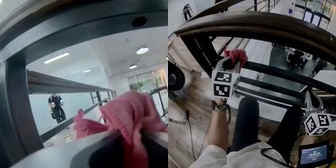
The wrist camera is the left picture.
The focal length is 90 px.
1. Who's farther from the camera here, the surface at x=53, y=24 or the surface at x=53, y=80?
surface at x=53, y=80
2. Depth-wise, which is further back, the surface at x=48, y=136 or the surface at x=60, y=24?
surface at x=48, y=136
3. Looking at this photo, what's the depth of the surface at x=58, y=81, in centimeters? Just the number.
48.8
